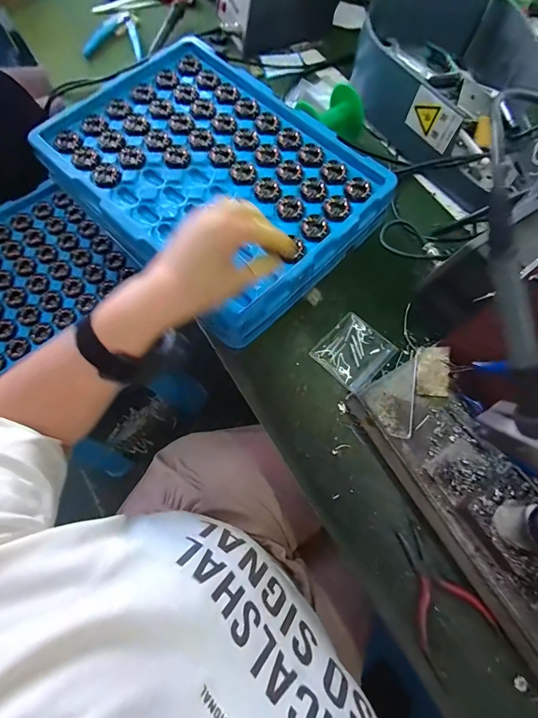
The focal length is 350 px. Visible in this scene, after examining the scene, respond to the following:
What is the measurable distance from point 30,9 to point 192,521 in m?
0.91

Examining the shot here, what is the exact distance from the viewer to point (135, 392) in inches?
36.68

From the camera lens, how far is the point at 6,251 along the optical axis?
22.04 inches

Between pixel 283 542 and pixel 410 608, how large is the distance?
0.19 m

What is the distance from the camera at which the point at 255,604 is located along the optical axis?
26.3 cm

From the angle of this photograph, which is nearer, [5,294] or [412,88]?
[412,88]

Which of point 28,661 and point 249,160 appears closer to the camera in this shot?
point 28,661

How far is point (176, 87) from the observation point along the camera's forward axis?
466mm

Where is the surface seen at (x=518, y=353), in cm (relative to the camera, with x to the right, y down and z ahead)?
(13.5, -0.3, 18.9)

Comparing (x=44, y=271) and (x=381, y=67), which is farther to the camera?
(x=44, y=271)

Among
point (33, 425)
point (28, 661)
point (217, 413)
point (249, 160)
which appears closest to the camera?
point (28, 661)

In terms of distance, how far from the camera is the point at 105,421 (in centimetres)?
92.6

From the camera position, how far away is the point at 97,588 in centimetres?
20.5

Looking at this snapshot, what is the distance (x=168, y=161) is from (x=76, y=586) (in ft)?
1.42

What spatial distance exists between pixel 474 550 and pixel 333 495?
0.424 ft

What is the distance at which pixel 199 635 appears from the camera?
222 millimetres

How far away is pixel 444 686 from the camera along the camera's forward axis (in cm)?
30.2

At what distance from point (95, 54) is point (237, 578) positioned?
31.36 inches

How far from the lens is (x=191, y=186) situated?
41.7 cm

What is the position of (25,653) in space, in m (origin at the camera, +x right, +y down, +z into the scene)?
(-0.112, 0.136, 0.161)

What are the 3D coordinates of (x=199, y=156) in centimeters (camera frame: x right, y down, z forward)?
(-8.5, -24.7, 42.7)

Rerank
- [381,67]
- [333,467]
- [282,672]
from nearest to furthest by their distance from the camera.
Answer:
[282,672], [333,467], [381,67]

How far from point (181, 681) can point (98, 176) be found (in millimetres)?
481
